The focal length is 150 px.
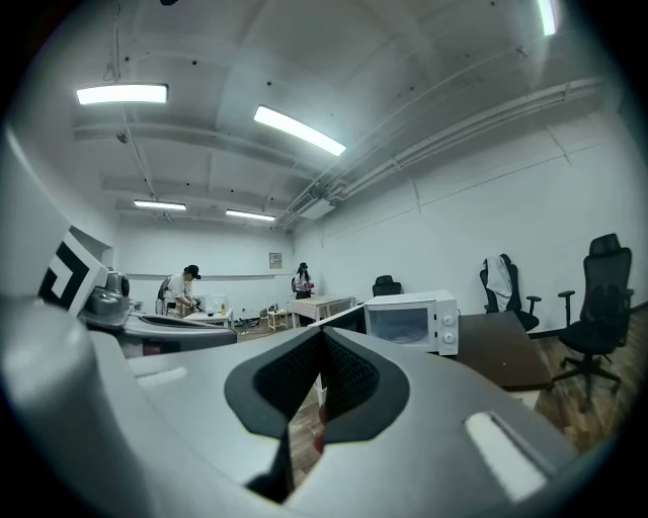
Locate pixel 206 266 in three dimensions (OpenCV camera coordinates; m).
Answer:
(-3.441, 0.369, 3.792)

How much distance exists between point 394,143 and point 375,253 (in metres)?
2.059

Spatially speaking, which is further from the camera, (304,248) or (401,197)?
(304,248)

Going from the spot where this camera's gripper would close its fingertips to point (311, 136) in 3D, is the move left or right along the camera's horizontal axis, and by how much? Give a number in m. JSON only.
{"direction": "left", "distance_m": 0.154}

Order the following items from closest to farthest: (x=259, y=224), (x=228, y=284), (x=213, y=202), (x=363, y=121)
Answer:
1. (x=363, y=121)
2. (x=213, y=202)
3. (x=228, y=284)
4. (x=259, y=224)

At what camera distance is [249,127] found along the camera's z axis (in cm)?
186.6

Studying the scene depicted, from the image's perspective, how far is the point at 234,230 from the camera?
4412mm

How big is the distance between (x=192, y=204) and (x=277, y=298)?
3.876 metres

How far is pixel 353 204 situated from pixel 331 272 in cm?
174.0

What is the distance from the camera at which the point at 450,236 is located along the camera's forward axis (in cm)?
183.9

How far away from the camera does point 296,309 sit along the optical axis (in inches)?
121.27

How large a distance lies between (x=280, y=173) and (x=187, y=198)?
2.328m

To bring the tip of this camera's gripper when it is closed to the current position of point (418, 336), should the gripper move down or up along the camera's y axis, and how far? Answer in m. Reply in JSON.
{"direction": "down", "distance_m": 0.372}

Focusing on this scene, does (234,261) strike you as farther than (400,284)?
Yes

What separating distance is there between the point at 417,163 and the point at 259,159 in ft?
9.035

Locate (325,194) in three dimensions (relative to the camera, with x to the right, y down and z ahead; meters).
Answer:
(0.017, -1.306, 3.250)

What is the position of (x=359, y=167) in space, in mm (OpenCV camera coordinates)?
(697, -1715, 2763)

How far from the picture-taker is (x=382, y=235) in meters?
2.777

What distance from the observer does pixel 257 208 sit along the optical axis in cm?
383.5

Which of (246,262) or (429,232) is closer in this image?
(429,232)

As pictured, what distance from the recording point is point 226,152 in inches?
78.04

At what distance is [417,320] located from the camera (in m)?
0.760

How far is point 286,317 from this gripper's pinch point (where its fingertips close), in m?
4.070

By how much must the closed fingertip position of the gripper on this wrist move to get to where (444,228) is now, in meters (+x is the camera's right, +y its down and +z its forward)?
(1.773, -0.432, 1.793)

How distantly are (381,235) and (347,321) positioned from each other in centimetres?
247.7

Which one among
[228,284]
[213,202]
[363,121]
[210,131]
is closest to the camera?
[210,131]

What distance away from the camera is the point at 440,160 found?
187.8 centimetres
